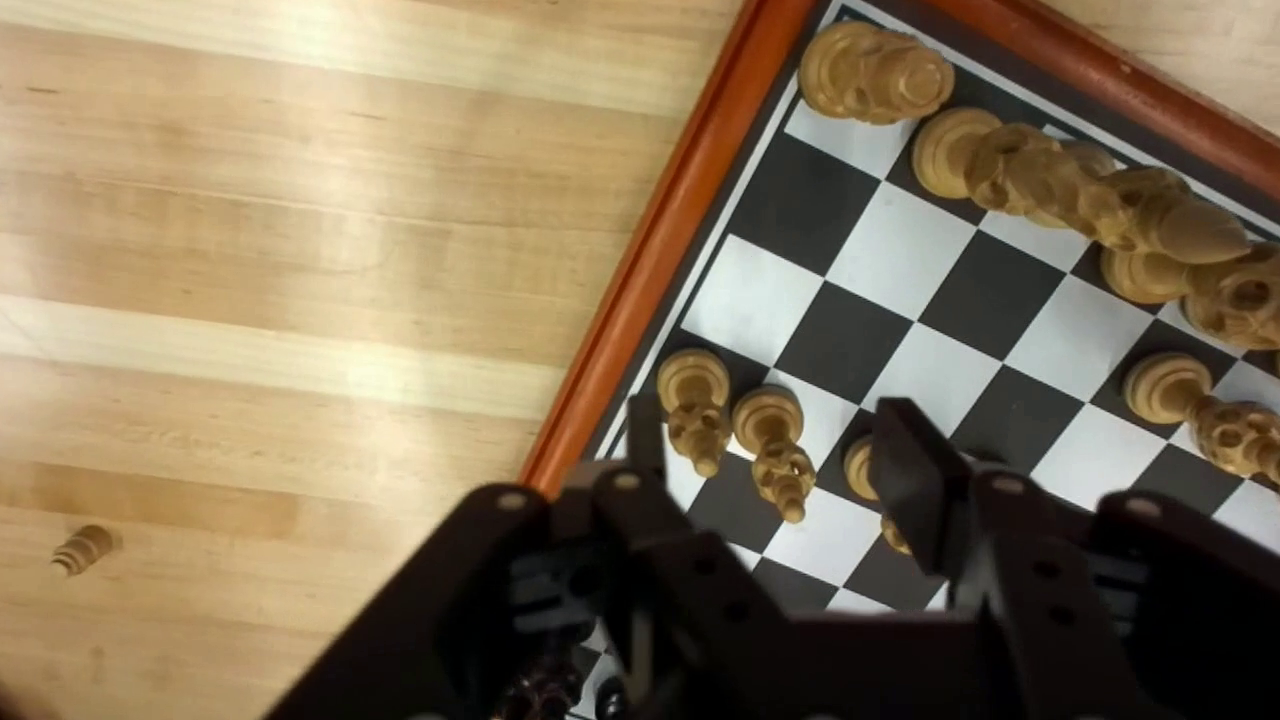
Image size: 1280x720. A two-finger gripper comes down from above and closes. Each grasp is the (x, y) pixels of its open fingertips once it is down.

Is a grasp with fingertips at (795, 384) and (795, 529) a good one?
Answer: Yes

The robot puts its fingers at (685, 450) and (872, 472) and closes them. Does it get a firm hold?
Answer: No

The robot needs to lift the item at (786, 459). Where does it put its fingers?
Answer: [[753, 510], [808, 409]]

